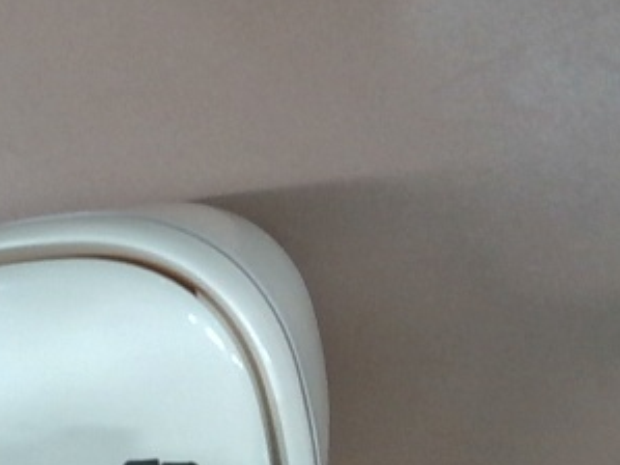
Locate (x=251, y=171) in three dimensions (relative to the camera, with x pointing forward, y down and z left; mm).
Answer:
(323, -25, 24)

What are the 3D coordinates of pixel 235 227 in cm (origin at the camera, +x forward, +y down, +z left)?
(27.7, -0.2, 2.6)

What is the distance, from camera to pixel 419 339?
327 millimetres

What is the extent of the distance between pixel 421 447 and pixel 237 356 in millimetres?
166

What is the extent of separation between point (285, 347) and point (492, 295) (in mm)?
147

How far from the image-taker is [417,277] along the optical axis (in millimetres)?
324

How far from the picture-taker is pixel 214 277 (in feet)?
0.630

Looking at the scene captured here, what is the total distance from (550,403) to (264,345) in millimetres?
175

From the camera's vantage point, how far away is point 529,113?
315 mm

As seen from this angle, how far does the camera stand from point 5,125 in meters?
0.327

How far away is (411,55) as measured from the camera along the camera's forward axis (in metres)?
0.315

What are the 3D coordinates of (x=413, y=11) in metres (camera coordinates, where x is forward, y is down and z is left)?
(0.313, -0.086, -0.039)

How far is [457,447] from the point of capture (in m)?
0.331

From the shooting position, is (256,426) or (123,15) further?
(123,15)

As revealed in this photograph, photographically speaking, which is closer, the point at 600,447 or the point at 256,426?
the point at 256,426

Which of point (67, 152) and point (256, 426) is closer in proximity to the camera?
point (256, 426)

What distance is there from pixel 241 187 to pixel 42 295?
14.4 cm

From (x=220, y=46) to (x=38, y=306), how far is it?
0.162 metres

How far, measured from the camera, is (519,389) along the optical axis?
1.073 ft

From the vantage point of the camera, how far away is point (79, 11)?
32.0 centimetres

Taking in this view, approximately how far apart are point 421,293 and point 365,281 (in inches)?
0.88
